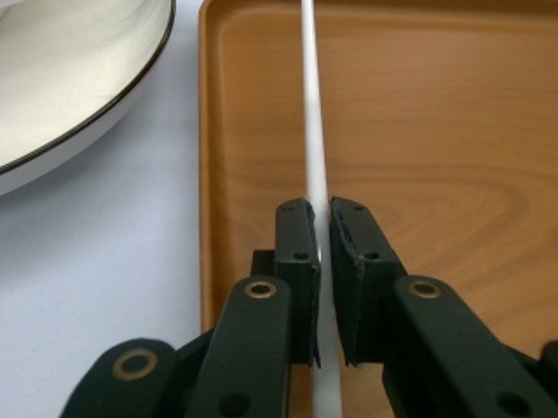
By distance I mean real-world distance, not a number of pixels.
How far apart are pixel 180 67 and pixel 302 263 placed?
12.3cm

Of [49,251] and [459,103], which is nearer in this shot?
[49,251]

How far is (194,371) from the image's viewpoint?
2.53 inches

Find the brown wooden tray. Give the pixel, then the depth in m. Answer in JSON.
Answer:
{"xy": [449, 131], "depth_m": 0.160}

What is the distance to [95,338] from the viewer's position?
0.342 ft

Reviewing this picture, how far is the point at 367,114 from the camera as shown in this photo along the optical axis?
159 millimetres

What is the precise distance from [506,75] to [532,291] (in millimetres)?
115

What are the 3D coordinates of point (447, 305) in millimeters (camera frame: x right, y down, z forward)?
(29, 17, 65)

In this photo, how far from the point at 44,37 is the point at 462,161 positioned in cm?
17.5

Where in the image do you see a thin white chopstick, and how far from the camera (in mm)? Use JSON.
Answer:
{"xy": [311, 105], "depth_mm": 138}

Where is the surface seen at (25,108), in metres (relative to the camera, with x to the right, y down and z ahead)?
(-0.090, -0.036, 0.134)

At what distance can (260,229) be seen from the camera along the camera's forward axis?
4.92 inches

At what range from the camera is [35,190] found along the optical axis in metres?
0.125

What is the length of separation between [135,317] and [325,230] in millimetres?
60

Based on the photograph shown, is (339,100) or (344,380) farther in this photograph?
(339,100)

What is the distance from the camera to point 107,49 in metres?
0.152

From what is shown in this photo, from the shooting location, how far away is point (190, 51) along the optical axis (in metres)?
0.169

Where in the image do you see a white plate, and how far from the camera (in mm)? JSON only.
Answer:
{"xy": [14, 122], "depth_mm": 130}

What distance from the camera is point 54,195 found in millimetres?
125

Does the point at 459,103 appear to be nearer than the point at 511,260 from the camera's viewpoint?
No
